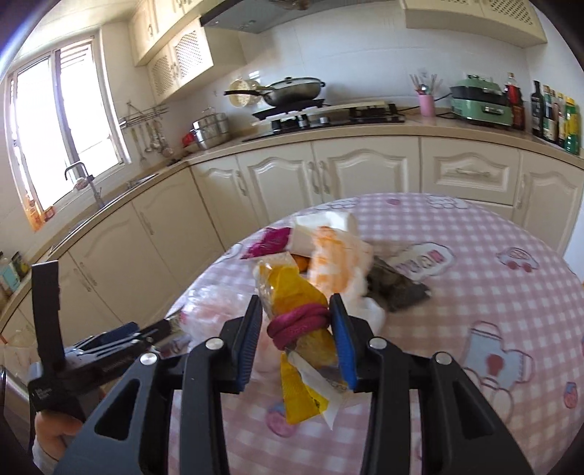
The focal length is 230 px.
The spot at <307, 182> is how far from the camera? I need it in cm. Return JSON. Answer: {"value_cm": 91.2}
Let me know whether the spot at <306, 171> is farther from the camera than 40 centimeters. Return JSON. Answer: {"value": true}
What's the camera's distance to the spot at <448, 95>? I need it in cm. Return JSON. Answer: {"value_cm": 74.6}
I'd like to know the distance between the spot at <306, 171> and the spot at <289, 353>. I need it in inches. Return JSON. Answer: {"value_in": 33.8}
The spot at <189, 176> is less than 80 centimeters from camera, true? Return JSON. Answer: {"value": false}
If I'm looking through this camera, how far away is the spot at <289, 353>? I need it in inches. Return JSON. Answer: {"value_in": 4.1}
